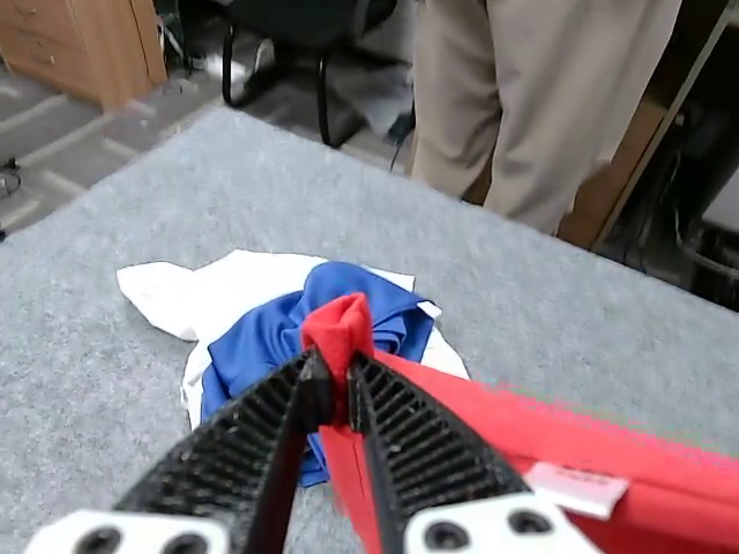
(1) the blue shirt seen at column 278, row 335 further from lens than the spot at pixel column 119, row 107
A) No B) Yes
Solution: A
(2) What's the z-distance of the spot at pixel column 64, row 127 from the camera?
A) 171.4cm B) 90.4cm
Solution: A
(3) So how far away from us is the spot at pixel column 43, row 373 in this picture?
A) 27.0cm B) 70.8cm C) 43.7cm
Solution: C
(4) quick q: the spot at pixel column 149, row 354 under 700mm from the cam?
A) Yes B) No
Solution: A
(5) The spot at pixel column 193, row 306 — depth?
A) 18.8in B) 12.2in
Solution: A
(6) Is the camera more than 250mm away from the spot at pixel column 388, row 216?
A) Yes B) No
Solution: A
